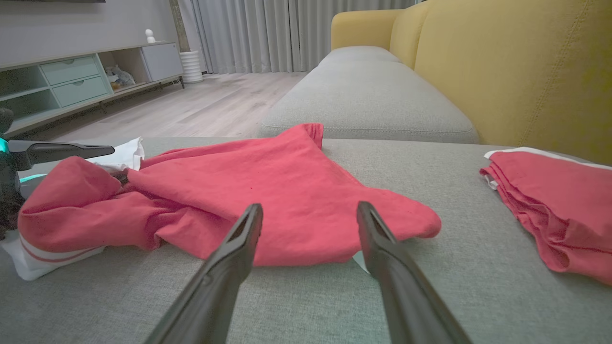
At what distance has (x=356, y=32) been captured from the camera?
2.273 meters

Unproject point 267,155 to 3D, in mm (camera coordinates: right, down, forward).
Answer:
(-44, -39, 261)

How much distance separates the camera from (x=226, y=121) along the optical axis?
1.661 meters

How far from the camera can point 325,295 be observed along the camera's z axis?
0.160m

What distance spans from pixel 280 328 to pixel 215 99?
2.408 meters

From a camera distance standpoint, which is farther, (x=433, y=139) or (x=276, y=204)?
(x=433, y=139)

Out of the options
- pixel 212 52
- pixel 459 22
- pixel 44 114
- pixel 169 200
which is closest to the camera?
pixel 169 200

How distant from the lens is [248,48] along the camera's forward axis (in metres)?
3.289

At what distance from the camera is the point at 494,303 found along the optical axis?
0.150 meters

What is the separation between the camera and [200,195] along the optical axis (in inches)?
7.84

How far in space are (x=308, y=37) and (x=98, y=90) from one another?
8.044ft

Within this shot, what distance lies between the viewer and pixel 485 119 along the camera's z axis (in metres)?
0.551

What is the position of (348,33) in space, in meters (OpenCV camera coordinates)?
(0.411, -1.561, 2.301)

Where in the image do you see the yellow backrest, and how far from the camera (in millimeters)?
(502, 71), 500 millimeters

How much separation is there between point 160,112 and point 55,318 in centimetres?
219.6

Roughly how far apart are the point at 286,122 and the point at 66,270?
48.5 centimetres

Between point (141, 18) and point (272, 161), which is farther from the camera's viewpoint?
point (141, 18)

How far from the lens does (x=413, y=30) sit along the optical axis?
135.7cm
